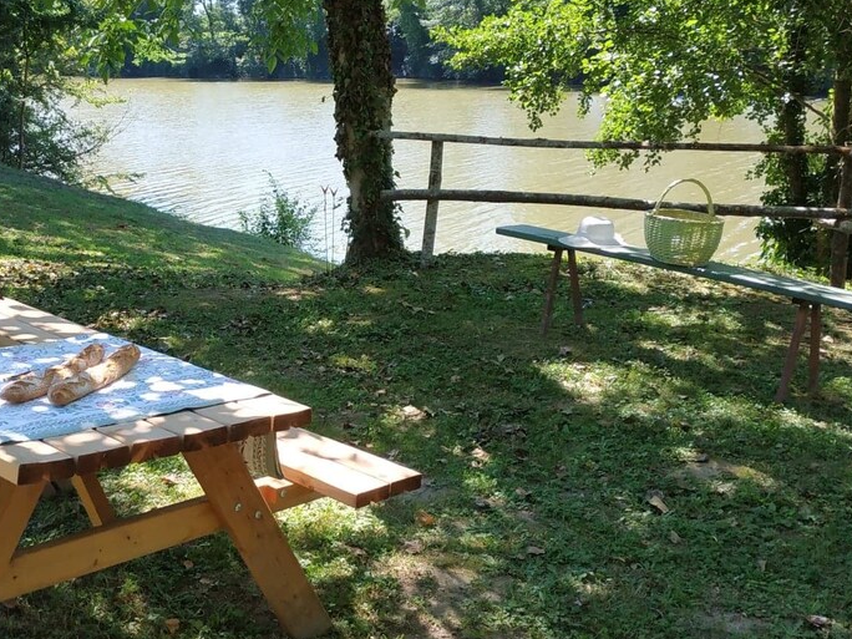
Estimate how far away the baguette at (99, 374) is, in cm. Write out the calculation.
Edges: (50, 403), (140, 351)
Actual size ≈ 29.9 cm
Size in the image = √((140 − 50)² + (403 − 351)²) = 104 px
Focal length ≈ 1020 px
Depth = focal length × actual size ÷ size in the image = 1020 × 29.9 ÷ 104 = 293.2 cm
